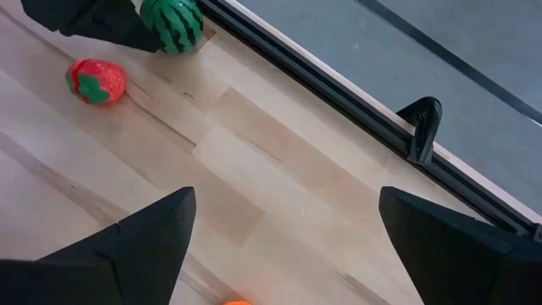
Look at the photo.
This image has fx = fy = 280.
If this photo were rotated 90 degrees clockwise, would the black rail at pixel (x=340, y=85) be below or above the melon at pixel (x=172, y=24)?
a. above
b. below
b
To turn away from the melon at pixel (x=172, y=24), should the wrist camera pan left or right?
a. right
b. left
a
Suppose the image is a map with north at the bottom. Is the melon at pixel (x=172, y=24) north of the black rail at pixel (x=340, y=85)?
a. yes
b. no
b
